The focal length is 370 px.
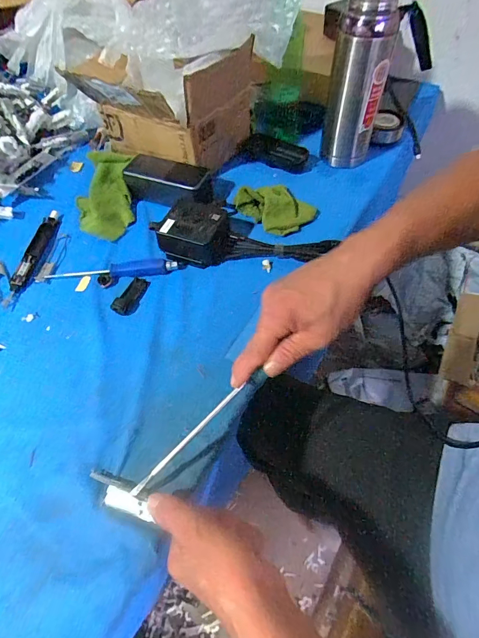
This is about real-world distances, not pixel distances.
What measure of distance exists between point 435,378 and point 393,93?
710 mm

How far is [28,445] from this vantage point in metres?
0.377

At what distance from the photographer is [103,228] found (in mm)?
537

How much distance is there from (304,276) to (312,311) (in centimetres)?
3.3

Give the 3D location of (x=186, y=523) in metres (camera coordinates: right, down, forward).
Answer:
(-0.042, 0.163, 0.293)

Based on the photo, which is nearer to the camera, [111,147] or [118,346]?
[118,346]

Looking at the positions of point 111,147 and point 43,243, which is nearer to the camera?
point 43,243

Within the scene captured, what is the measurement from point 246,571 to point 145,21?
71.2 cm

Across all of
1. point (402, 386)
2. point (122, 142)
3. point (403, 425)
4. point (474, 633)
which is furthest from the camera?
point (402, 386)

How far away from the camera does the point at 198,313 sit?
1.525ft

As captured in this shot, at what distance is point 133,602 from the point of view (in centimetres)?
31.0

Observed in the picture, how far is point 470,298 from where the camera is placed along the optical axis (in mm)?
969

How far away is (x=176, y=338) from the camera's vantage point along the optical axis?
0.447 metres

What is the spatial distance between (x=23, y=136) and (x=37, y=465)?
544mm

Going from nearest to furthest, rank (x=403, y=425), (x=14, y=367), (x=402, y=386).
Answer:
(x=14, y=367) → (x=403, y=425) → (x=402, y=386)

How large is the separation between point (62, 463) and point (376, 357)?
0.890 metres

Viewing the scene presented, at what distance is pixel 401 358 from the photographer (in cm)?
103.8

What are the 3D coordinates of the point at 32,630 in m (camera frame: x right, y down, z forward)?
(-0.166, 0.250, 0.296)

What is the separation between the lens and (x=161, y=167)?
0.569m

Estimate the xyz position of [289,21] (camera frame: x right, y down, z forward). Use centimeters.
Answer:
(6.7, -40.0, 49.6)

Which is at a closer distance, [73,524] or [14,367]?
[73,524]

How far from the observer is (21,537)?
0.333 meters

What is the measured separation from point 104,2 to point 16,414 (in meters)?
0.687
